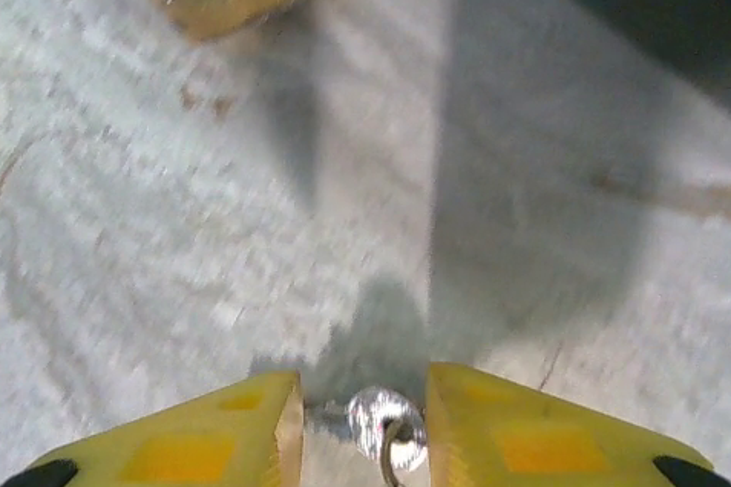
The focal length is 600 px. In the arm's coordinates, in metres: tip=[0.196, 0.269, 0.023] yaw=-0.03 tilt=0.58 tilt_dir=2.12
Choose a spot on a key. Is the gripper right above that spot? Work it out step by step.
Key: at (385, 429)
Spot straight below the gripper: (383, 374)
Error right in the image ≈ 0.000 m
Error up in the image ≈ -0.010 m
Image right, in the arm's axes = (cos(yaw), sin(yaw)) = (cos(-0.03), sin(-0.03)) = (1.000, -0.030)
Image up, in the arm's axes = (-sin(yaw), cos(yaw)) = (0.030, 1.000)
Move = error right * image right + error up * image up = 0.000 * (1.000, -0.030) + (-0.010) * (0.030, 1.000) = (0.000, -0.010) m
Goal = tip + move = (0.196, 0.269) + (0.000, -0.010) = (0.196, 0.259) m
Length of the move = sqrt(0.000^2 + (-0.010)^2) = 0.010 m
Lined up (within 0.02 m)? 0.010 < 0.02, so yes
